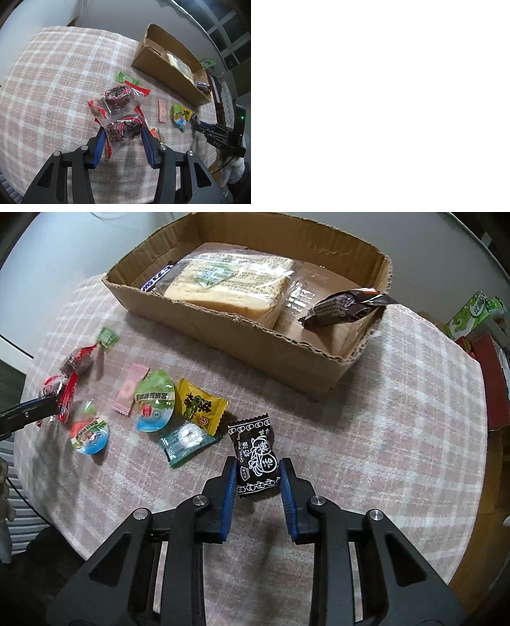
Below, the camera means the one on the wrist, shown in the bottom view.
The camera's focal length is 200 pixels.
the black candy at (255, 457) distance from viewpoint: 115 mm
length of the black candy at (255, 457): 47 mm
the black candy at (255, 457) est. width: 22 mm
